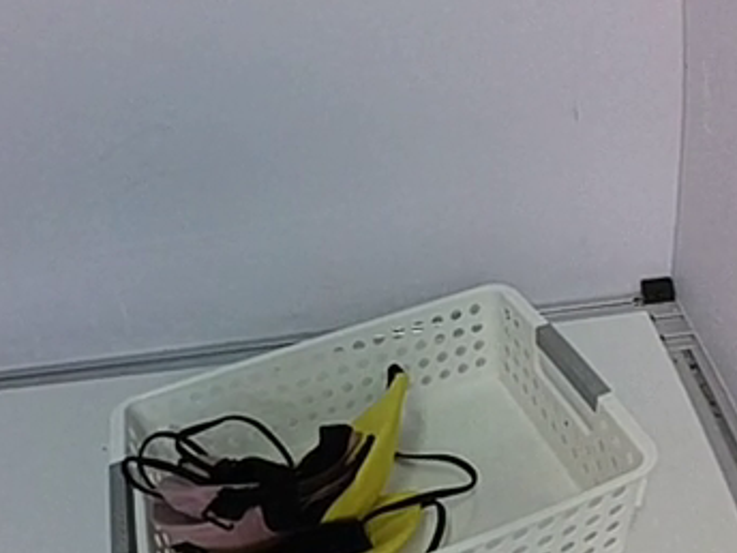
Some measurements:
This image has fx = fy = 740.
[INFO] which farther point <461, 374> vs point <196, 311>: point <196, 311>
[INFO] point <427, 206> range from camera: 62.7 cm
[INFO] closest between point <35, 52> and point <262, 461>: point <262, 461>
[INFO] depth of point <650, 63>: 55.9 cm
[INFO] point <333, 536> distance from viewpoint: 37.7 cm
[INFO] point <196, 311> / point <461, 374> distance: 27.4 cm
